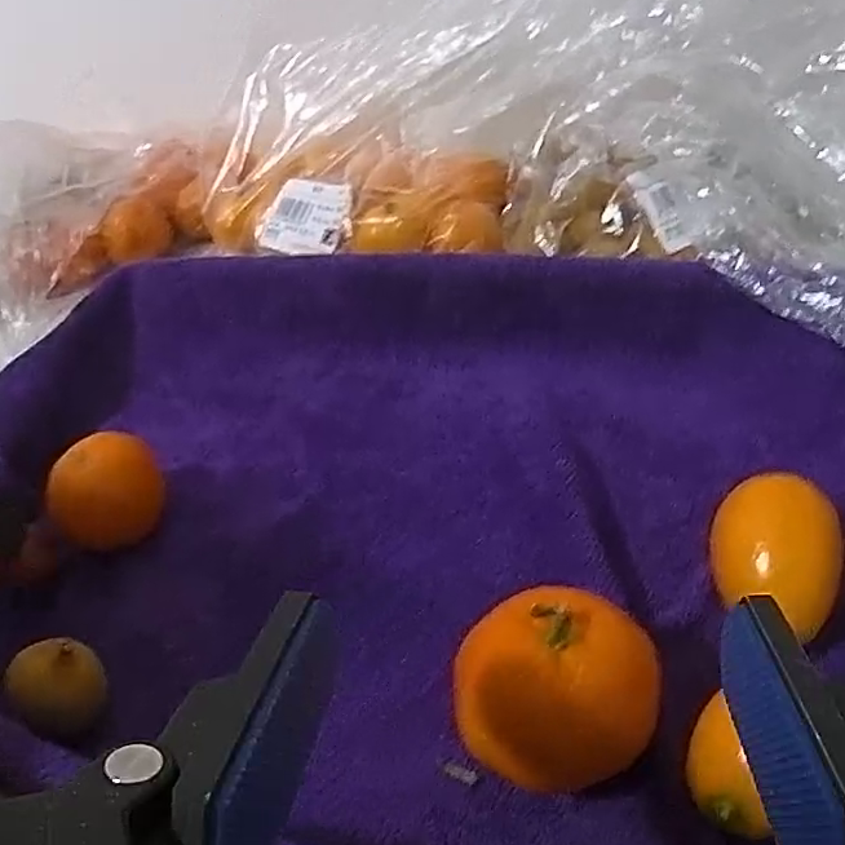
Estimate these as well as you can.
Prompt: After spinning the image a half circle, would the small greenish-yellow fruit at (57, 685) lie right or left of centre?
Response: Right

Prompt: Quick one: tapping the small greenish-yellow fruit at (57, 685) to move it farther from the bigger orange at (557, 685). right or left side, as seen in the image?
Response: Right

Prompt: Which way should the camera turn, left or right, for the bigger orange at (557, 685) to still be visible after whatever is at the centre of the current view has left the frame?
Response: Right

